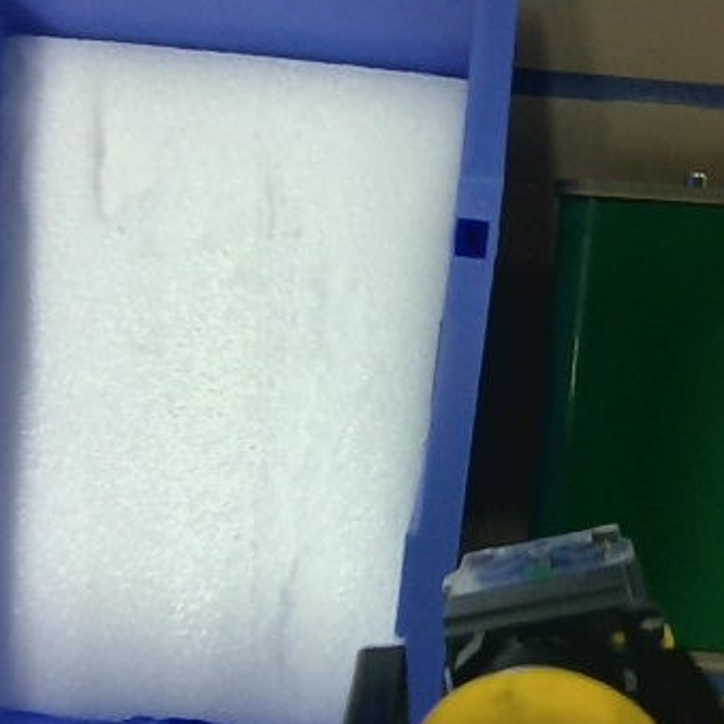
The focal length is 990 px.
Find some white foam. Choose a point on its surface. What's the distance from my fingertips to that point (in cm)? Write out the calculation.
Where the fingertips would meet: at (524, 709), depth ≈ 16.0 cm
White foam: at (225, 223), depth ≈ 36.4 cm
Ahead = object depth − fingertip depth = 36.4 − 16.0 = 20.4 cm
Right of the fingertips ≈ -9.4 cm
Down from the fingertips ≈ -10.6 cm
Total distance = √(ahead² + right² + down²) = √(20.4² + (-9.4)² + (-10.6)²) = 24.8 cm
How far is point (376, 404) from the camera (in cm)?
37.0
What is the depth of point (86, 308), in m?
0.37
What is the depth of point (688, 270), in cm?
32.2
